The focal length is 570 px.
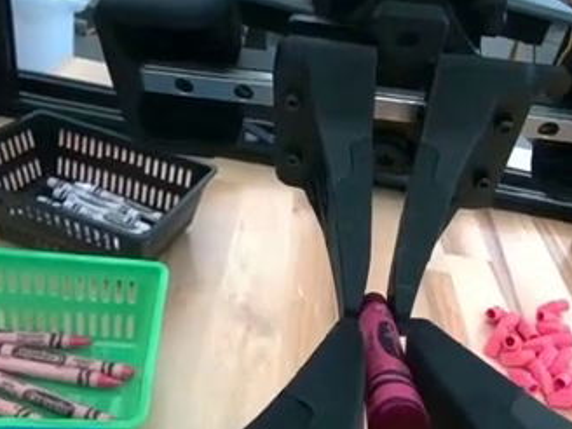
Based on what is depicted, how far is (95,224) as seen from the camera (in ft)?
1.19

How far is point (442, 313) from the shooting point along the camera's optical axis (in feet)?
1.40

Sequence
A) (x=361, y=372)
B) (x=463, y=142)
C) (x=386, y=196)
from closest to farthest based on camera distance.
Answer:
(x=361, y=372) → (x=463, y=142) → (x=386, y=196)

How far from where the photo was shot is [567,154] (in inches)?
7.84

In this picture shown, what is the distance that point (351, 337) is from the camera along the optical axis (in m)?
0.09

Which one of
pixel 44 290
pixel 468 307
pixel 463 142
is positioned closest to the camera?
pixel 463 142

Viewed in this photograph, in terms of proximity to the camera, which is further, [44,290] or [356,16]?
[44,290]

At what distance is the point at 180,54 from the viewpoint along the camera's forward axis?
194 mm

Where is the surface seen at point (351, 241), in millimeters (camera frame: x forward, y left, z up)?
(147, -17, -7)

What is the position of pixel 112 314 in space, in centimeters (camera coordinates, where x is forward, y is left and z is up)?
(33.8, 10.1, -5.9)

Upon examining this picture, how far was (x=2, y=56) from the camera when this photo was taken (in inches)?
21.10

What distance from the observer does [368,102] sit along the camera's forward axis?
0.17 metres

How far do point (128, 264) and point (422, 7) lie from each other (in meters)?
0.22

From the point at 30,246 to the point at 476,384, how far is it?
37.9 cm

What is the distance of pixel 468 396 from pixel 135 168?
1.390ft

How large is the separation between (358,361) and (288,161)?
0.12 metres

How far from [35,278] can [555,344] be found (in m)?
0.35

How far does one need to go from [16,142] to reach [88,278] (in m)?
0.17

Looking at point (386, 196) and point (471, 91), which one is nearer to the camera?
point (471, 91)

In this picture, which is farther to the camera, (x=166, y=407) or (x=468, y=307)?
(x=468, y=307)

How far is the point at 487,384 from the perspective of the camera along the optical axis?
0.07 meters

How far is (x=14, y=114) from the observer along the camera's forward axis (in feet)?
1.86

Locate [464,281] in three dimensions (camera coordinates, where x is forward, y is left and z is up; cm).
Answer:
(46.8, -15.3, -5.7)
